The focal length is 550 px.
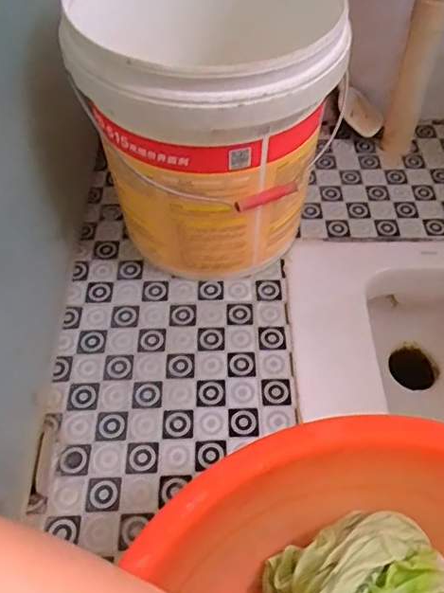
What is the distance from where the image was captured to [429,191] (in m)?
0.85

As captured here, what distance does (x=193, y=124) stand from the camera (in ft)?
1.72

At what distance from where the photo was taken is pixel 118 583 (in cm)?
28.6

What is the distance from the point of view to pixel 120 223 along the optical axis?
835 mm

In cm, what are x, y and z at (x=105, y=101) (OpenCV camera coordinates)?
(-11.8, -19.7, 55.6)

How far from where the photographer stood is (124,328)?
71.6 cm

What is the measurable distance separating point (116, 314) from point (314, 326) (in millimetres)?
260

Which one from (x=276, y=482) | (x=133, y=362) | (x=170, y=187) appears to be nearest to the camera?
(x=276, y=482)

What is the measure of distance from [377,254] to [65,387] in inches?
17.93

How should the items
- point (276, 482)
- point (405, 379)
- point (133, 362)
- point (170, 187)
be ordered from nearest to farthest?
1. point (276, 482)
2. point (170, 187)
3. point (133, 362)
4. point (405, 379)

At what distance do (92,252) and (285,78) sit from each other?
401mm

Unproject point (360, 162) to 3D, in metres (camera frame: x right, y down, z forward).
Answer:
(0.228, -0.221, 0.892)

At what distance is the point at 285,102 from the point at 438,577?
44.9cm

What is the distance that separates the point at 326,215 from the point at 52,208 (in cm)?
39.1

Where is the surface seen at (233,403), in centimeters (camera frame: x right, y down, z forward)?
(1.4, 12.4, 65.0)

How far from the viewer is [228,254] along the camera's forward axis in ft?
2.32

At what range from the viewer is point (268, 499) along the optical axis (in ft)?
1.68

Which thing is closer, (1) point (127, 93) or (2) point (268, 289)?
(1) point (127, 93)

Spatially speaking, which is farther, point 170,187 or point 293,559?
point 170,187

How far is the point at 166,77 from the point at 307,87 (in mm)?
138

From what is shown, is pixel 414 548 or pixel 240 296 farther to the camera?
pixel 240 296

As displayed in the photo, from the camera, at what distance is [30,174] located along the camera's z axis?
0.61 m

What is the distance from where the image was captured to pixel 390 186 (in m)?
0.86
